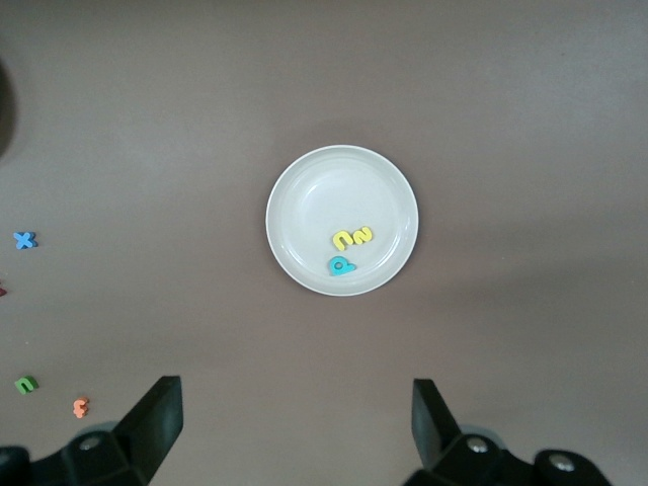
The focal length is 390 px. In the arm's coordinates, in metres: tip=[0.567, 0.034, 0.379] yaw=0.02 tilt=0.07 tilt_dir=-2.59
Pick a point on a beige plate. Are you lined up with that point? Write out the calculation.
Beige plate: pixel (303, 192)
Spot straight below the gripper: (333, 246)
Offset right in the picture ≈ -0.040 m
Offset up in the picture ≈ 0.073 m
Picture right, in the arm's axes = (cos(yaw), sin(yaw)) = (cos(0.02), sin(0.02)) = (1.000, 0.020)
Picture up, in the arm's axes = (-sin(yaw), cos(yaw)) = (-0.020, 1.000)
Move = offset right · picture right + offset up · picture up = -0.040 · (1.000, 0.020) + 0.073 · (-0.020, 1.000) = (-0.041, 0.072) m
New position = tip + move = (0.567, 0.034) + (-0.041, 0.072) = (0.526, 0.106) m
Distance to move = √((-0.041)² + 0.072²) = 0.083 m
Lined up (within 0.02 m)? 0.083 ≥ 0.02, so no
